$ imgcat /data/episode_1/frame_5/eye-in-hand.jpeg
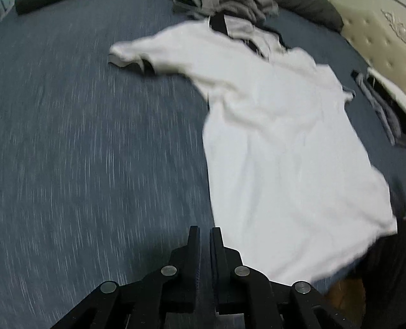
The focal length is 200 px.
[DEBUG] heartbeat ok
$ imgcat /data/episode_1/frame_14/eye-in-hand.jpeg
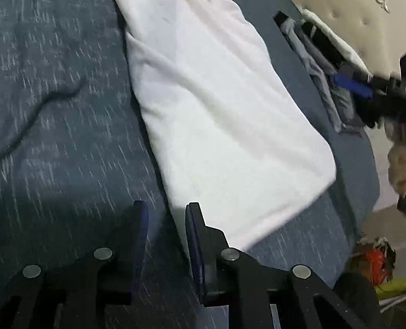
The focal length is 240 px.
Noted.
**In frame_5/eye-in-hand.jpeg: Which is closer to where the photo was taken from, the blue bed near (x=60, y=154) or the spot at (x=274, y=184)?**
The blue bed near (x=60, y=154)

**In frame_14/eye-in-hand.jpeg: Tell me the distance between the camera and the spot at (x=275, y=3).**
0.64 meters

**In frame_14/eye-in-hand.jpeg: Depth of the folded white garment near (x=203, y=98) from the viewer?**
0.16 meters

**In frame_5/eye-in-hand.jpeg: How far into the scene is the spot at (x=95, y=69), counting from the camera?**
0.27 meters

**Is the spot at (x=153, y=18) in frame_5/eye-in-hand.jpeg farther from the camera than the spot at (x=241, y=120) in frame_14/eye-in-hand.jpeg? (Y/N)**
Y

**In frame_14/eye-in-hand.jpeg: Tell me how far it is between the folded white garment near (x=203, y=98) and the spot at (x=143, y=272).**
0.12 meters

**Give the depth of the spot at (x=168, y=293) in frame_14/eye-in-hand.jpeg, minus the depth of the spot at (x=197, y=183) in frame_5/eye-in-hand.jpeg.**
-0.11 meters

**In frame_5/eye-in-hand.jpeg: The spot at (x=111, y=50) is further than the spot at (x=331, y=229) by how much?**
0.05 meters

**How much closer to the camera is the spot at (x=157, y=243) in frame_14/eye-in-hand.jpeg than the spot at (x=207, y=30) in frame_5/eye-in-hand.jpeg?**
0.24 meters

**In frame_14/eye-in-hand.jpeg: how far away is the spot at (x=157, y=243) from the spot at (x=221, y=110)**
0.10 meters

